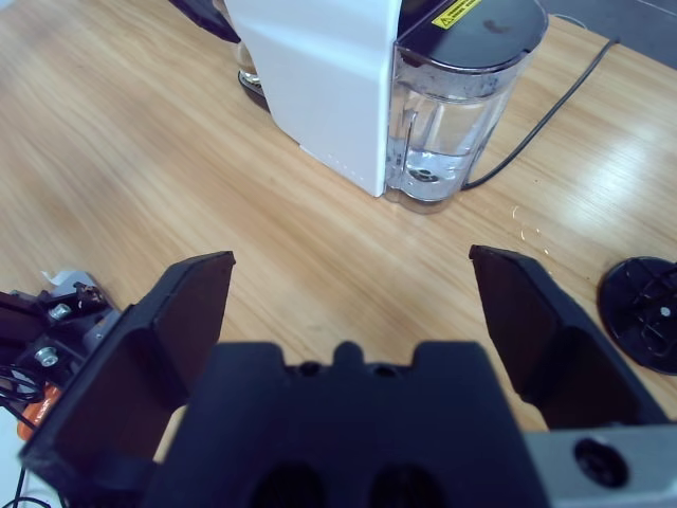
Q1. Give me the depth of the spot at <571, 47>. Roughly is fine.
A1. About 0.43 m from the camera.

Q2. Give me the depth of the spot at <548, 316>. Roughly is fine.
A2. About 0.08 m from the camera.

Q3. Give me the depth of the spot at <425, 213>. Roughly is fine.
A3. About 0.34 m from the camera.

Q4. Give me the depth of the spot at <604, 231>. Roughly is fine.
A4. About 0.32 m from the camera.

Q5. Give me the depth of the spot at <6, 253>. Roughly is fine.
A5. About 0.36 m from the camera.

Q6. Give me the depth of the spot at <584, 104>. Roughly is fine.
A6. About 0.39 m from the camera.

